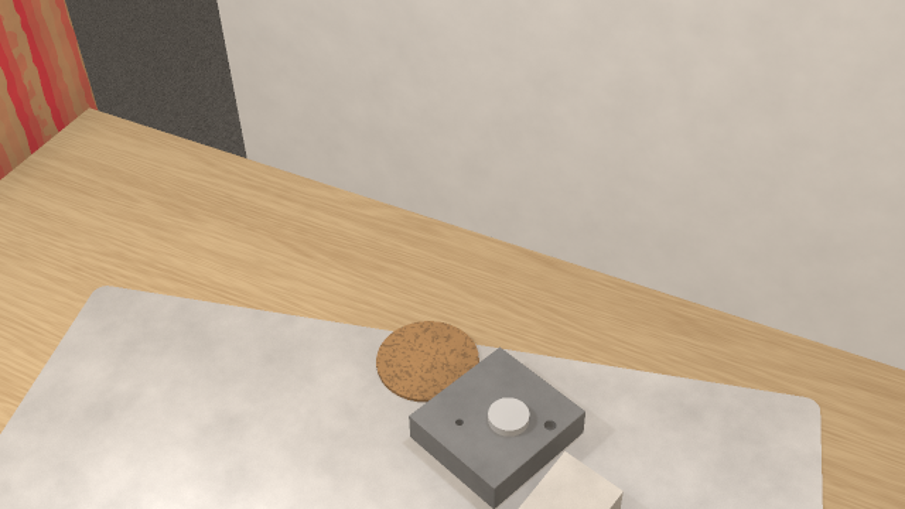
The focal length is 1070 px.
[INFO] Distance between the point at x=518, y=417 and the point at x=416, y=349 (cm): 14.1
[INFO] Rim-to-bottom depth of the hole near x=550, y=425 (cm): 0.8
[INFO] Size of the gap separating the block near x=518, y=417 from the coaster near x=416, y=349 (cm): 0.5
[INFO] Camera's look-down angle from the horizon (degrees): 44
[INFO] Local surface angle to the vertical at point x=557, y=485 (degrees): 75
